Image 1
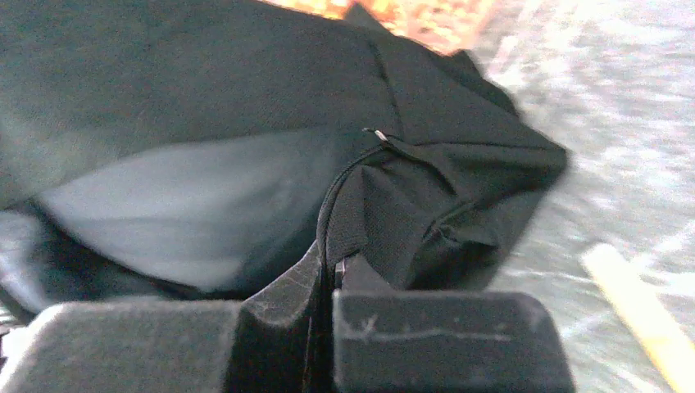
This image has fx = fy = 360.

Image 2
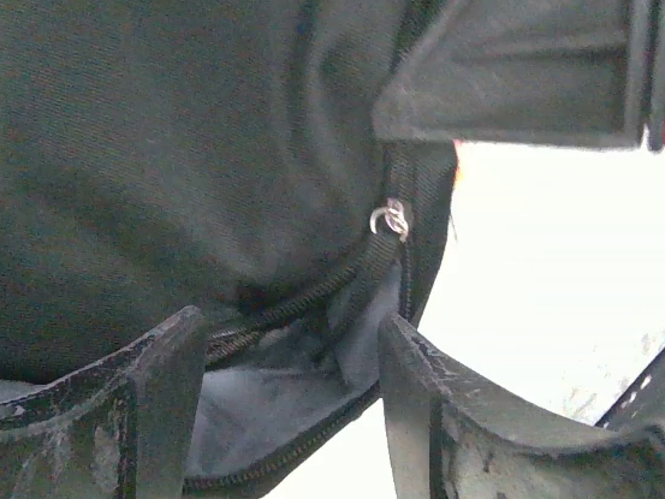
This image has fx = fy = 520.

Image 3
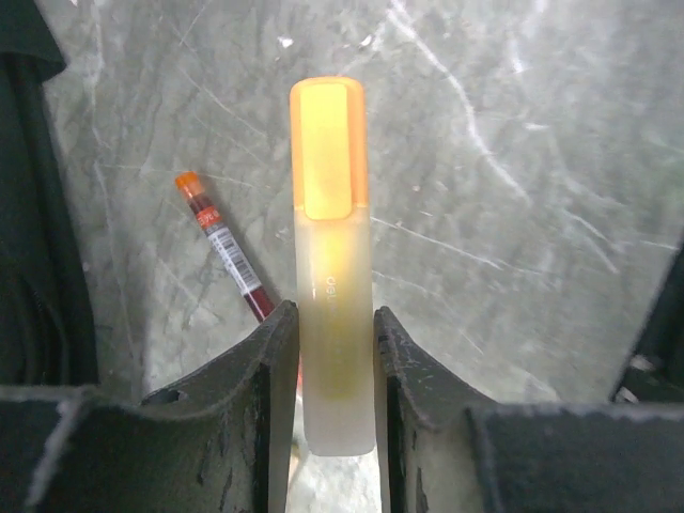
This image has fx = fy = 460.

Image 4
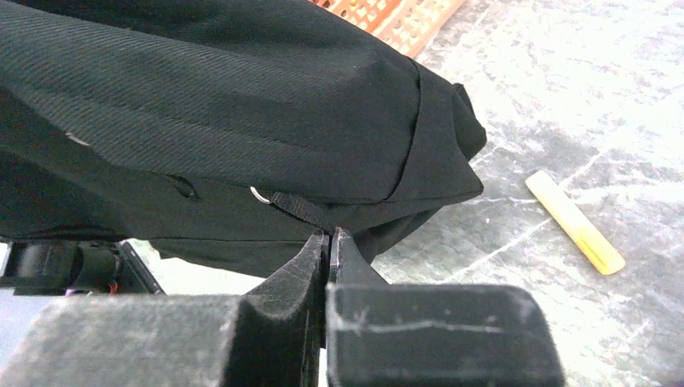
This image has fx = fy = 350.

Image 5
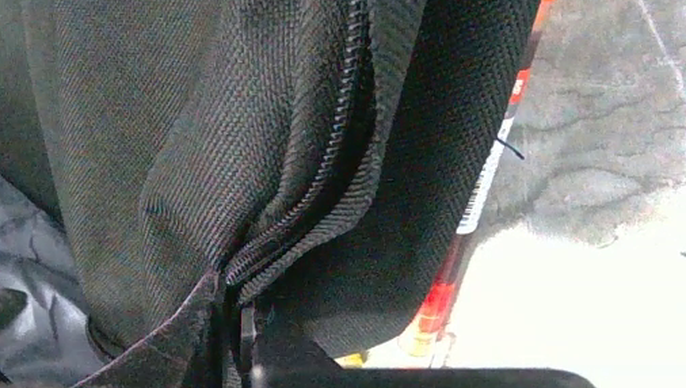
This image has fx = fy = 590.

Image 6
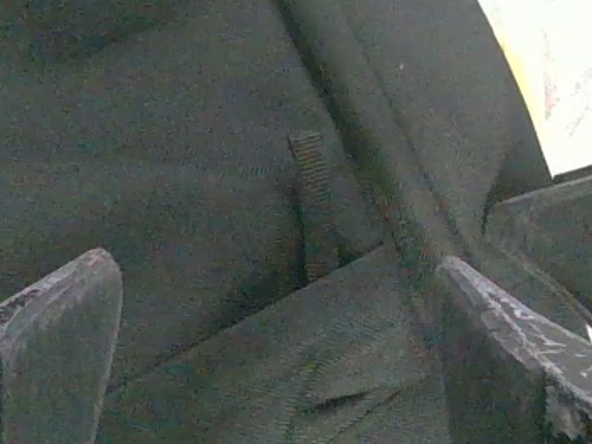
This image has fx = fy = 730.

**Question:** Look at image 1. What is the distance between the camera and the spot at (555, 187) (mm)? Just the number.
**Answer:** 315

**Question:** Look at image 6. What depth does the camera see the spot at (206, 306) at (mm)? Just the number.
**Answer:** 187

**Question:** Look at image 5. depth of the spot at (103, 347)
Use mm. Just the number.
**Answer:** 195

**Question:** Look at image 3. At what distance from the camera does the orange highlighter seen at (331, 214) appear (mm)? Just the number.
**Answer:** 130

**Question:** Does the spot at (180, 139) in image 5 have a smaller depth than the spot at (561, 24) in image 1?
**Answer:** Yes

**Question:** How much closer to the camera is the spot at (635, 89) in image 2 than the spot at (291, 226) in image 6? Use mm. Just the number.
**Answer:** 80

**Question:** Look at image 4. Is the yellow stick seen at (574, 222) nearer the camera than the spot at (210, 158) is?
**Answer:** No

